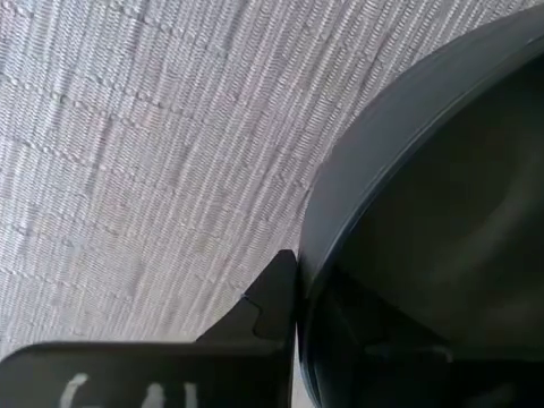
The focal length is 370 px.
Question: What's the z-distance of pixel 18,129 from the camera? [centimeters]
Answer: 13.0

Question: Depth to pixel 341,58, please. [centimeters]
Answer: 13.7

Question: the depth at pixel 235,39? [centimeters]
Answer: 12.9

